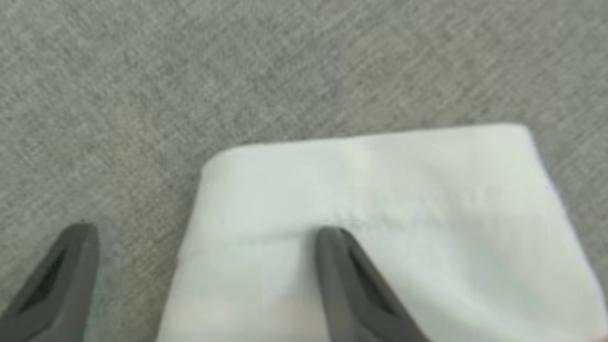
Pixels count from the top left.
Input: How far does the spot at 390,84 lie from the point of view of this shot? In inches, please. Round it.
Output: Estimated at 5 inches.
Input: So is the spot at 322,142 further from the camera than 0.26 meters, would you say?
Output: no
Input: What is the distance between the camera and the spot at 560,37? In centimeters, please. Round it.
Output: About 13 centimeters from the camera.
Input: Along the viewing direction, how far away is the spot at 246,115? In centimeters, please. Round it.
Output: Close to 11 centimeters.
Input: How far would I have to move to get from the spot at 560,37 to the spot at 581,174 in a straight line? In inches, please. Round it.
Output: They're about 1 inch apart.
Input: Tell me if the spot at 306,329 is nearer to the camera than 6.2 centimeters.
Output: no
